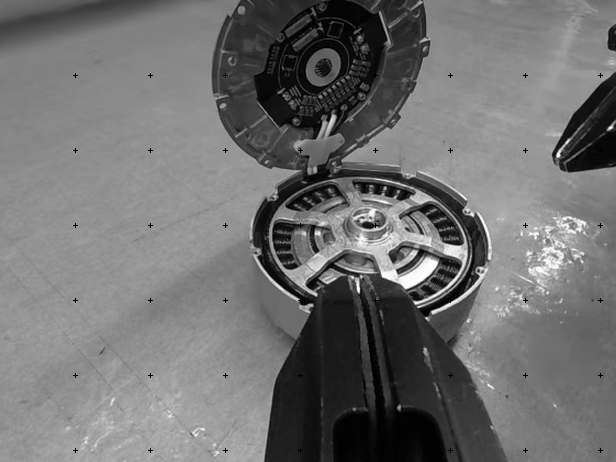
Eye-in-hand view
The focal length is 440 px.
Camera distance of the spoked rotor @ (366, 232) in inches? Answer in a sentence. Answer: Along the camera's viewing axis, the spoked rotor @ (366, 232) is 6.4 in out.
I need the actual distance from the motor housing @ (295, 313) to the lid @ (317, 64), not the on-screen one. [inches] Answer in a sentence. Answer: Measured in 3D, the distance from the motor housing @ (295, 313) to the lid @ (317, 64) is 3.8 in.
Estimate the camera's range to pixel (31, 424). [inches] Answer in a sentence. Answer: Pixel (31, 424) appears at a camera distance of 5.8 in.
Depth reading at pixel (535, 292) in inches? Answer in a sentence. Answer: Seen from the camera, pixel (535, 292) lies at a depth of 7.4 in.
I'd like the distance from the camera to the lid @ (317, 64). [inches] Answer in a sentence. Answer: The z-distance from the camera to the lid @ (317, 64) is 6.7 in.
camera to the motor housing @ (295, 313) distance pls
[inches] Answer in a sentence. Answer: Looking through the camera, the motor housing @ (295, 313) is about 5.8 in away.
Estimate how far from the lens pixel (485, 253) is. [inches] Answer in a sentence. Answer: The z-distance from the camera to pixel (485, 253) is 6.3 in.
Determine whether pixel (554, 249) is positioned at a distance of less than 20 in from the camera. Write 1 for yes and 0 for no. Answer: 1
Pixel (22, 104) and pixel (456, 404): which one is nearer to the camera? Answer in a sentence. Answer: Out of pixel (22, 104) and pixel (456, 404), closest to the camera is pixel (456, 404).
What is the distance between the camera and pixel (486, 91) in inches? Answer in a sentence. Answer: The scene depth at pixel (486, 91) is 13.2 in.
